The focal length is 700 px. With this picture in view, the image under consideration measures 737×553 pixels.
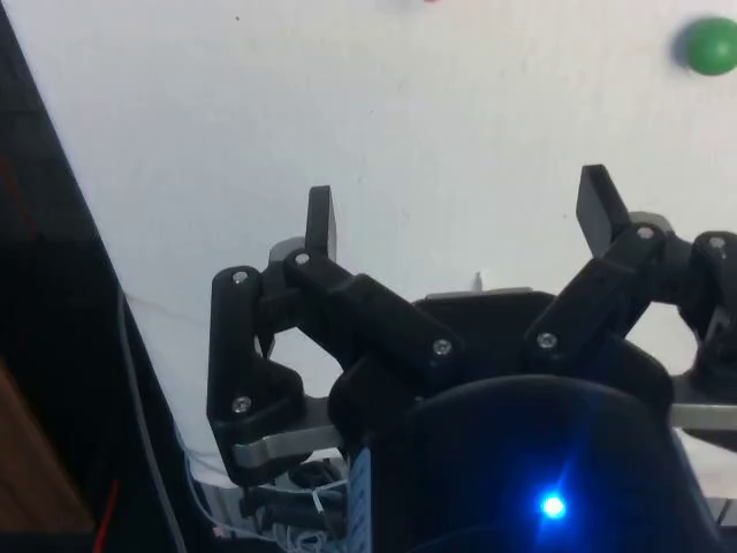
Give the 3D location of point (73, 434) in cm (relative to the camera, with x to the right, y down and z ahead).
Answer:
(-58.2, 28.6, 138.1)

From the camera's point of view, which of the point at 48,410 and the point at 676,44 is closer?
the point at 676,44

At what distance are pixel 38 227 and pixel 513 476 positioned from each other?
5.731 ft

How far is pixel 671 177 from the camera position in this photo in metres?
0.636

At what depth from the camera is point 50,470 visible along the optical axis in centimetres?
105.9

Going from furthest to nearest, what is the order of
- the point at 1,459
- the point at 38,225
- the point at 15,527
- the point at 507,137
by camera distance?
the point at 38,225 → the point at 15,527 → the point at 1,459 → the point at 507,137

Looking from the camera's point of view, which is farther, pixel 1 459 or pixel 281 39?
pixel 1 459

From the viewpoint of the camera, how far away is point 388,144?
618 millimetres

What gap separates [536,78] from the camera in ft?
1.887

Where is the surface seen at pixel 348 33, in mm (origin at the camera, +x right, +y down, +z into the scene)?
(-18, -200, 553)

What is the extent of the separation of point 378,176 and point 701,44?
27.8 cm

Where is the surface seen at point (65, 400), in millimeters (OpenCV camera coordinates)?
(-628, 229, 1451)

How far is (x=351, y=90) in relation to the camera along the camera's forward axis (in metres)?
0.584

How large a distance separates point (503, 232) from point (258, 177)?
0.240 meters

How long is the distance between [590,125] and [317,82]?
0.770 ft

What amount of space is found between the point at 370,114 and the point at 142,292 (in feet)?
1.048

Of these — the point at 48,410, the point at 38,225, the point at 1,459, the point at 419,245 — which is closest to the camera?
the point at 419,245

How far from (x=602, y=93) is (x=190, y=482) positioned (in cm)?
74.2

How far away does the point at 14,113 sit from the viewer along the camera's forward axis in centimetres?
145.9

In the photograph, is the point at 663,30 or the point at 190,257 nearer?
the point at 663,30

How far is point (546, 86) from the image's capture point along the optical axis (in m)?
0.580

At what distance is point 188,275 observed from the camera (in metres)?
0.727

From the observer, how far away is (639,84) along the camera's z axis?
0.577 metres
